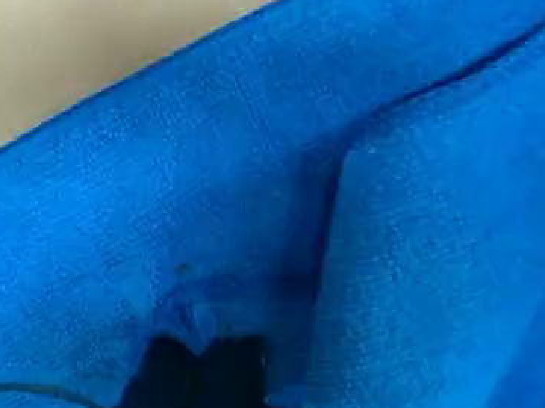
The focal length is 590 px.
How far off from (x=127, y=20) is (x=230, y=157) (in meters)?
0.043

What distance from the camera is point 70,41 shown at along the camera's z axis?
0.142 metres

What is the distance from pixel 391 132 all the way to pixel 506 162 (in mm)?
33

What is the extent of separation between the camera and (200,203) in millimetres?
155

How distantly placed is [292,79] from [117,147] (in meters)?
0.048

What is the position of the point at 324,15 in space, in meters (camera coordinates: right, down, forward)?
(0.013, -0.047, 0.143)

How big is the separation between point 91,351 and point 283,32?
0.103 m

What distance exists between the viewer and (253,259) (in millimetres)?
162

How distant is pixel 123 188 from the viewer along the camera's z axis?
151 mm

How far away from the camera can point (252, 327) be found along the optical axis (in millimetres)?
167

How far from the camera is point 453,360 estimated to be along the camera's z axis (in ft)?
0.527

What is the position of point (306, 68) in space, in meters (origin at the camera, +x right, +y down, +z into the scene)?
(0.008, -0.034, 0.147)

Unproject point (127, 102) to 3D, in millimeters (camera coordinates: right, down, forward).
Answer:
(-36, -26, 145)

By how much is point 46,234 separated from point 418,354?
0.103 meters

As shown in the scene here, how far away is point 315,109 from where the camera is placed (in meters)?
0.151

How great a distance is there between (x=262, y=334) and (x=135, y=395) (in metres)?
0.056

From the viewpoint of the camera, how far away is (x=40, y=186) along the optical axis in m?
0.149

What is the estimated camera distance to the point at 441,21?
0.147m
